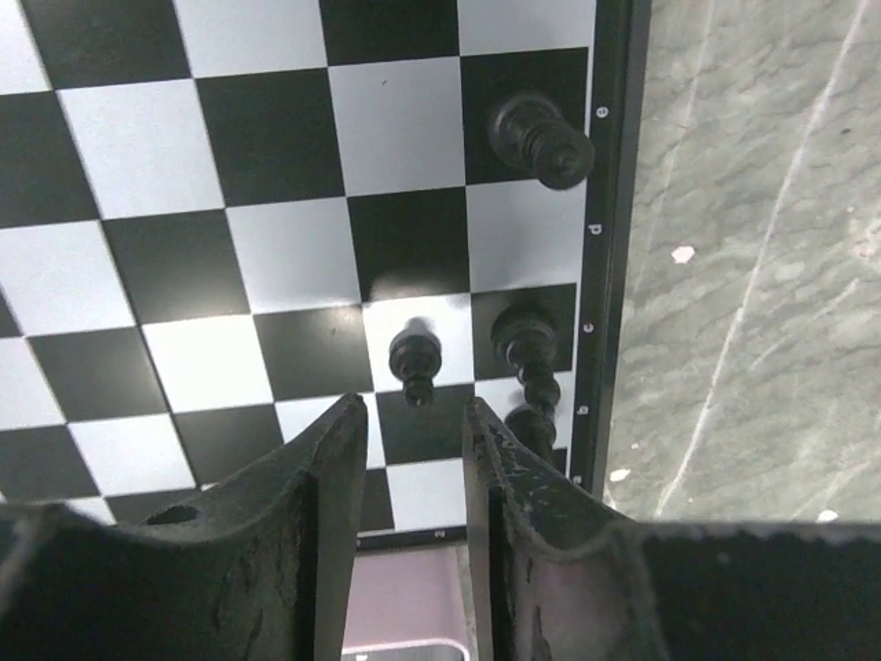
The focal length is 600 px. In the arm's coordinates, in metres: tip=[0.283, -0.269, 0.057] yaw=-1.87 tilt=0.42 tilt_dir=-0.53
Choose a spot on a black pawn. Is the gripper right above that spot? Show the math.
Black pawn: pixel (413, 364)
Where the gripper would land: (408, 345)
Error right in the picture ≈ 0.001 m
Error up in the picture ≈ -0.006 m
Picture right, in the arm's axes = (cos(yaw), sin(yaw)) = (cos(-1.87), sin(-1.87)) = (-0.295, -0.956)
Picture up, in the arm's axes = (-sin(yaw), cos(yaw)) = (0.956, -0.295)
Move = error right · picture right + error up · picture up = 0.001 · (-0.295, -0.956) + (-0.006) · (0.956, -0.295) = (-0.006, 0.001) m
Goal = tip + move = (0.283, -0.269) + (-0.006, 0.001) = (0.277, -0.268) m
Distance to move = √((-0.006)² + 0.001²) = 0.006 m
Lined up (within 0.02 m)? 0.006 < 0.02, so yes
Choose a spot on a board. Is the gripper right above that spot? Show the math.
Board: pixel (186, 186)
Where the gripper would land: (408, 345)
Error right in the picture ≈ -0.056 m
Error up in the picture ≈ 0.047 m
Picture right, in the arm's axes = (cos(yaw), sin(yaw)) = (cos(-1.87), sin(-1.87)) = (-0.295, -0.956)
Picture up, in the arm's axes = (-sin(yaw), cos(yaw)) = (0.956, -0.295)
Move = error right · picture right + error up · picture up = -0.056 · (-0.295, -0.956) + 0.047 · (0.956, -0.295) = (0.061, 0.040) m
Goal = tip + move = (0.283, -0.269) + (0.061, 0.040) = (0.344, -0.229) m
Distance to move = √(0.061² + 0.040²) = 0.073 m
Lined up (within 0.02 m)? 0.073 ≥ 0.02, so no
